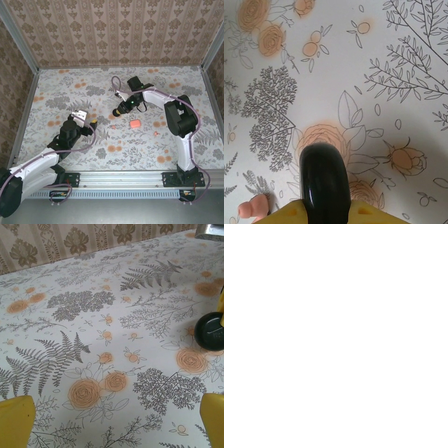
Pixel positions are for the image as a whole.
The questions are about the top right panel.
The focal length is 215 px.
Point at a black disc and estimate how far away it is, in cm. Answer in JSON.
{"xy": [324, 198], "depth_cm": 8.3}
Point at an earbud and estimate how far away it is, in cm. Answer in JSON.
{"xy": [254, 207], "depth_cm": 15.4}
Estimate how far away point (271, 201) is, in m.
0.165
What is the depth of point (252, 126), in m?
0.181
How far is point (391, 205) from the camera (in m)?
0.125
